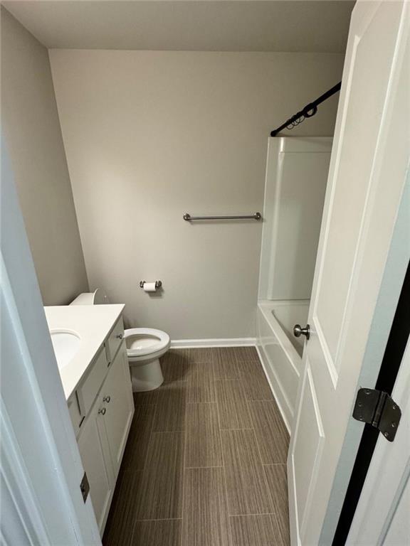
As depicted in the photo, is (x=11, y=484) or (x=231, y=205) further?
(x=231, y=205)

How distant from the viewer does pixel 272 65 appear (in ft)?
6.02

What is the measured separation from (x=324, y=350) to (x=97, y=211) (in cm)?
194

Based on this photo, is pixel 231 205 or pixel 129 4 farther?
pixel 231 205

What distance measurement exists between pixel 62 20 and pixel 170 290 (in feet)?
6.14

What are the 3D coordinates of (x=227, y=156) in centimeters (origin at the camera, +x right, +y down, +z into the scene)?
(18, -91, 203)

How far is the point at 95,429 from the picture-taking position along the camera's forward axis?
1.10m

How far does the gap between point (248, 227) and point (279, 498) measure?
1.78 m

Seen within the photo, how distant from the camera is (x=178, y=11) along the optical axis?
4.49 ft

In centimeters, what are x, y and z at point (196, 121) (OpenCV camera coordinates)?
(-7, -113, 194)

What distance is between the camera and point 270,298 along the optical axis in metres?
2.41

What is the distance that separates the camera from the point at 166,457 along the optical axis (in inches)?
60.6

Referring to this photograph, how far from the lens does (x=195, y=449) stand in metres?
1.58

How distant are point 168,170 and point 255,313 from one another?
1498 millimetres

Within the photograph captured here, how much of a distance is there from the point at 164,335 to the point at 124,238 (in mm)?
881

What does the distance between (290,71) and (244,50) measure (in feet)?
1.19

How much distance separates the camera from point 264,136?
1995 millimetres

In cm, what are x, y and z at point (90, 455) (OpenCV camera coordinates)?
(-46, 73, 104)

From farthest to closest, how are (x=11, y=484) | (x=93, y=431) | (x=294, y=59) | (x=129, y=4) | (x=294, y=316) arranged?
1. (x=294, y=316)
2. (x=294, y=59)
3. (x=129, y=4)
4. (x=93, y=431)
5. (x=11, y=484)

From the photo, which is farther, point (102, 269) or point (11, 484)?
point (102, 269)

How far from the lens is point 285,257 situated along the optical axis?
7.48 ft

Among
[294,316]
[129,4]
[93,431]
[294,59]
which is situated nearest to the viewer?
[93,431]

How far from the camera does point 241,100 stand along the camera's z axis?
6.24ft
